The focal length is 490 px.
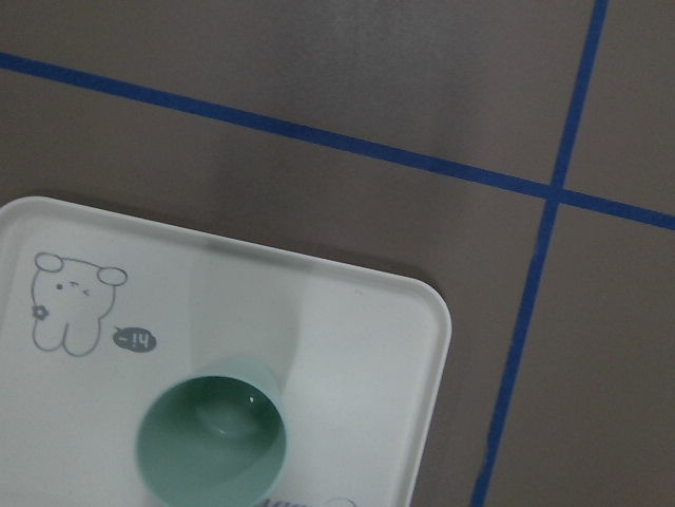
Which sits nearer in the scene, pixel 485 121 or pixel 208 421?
pixel 208 421

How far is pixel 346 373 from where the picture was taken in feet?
1.139

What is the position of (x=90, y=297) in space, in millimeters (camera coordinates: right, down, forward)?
(-171, 31, 335)

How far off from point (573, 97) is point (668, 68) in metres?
0.078

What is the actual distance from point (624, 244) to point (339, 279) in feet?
0.703

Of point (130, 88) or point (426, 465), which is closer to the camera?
point (130, 88)

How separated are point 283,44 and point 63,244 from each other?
0.204 m

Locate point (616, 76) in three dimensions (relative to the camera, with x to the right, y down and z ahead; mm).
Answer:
(205, -128, 356)

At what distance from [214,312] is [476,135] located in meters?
0.224

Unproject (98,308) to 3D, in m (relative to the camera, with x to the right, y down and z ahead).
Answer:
(-0.165, 0.039, 0.336)

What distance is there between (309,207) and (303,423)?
153 millimetres

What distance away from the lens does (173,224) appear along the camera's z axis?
33.9 centimetres

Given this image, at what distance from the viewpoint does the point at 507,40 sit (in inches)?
13.74

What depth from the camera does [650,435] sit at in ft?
1.211

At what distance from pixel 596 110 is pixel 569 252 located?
4.18 inches

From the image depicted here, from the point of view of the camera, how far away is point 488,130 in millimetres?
350

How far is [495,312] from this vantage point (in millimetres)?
356

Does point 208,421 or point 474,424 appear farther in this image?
point 474,424

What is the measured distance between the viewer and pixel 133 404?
339 mm

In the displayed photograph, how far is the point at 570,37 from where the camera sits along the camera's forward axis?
13.82 inches

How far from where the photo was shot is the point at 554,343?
36.0 cm
